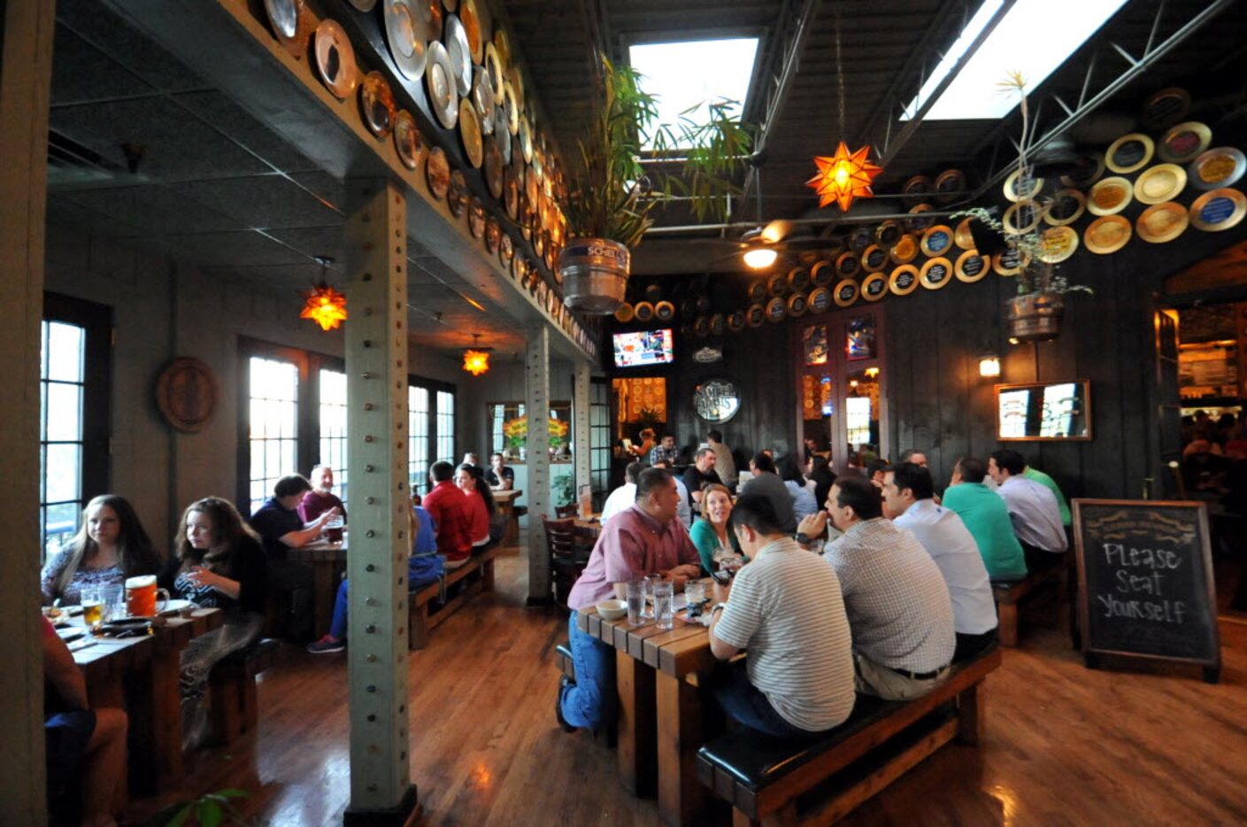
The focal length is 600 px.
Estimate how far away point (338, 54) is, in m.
2.045
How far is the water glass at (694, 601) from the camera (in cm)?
288.3
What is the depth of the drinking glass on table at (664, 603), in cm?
257.4
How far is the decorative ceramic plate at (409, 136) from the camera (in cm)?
255.1
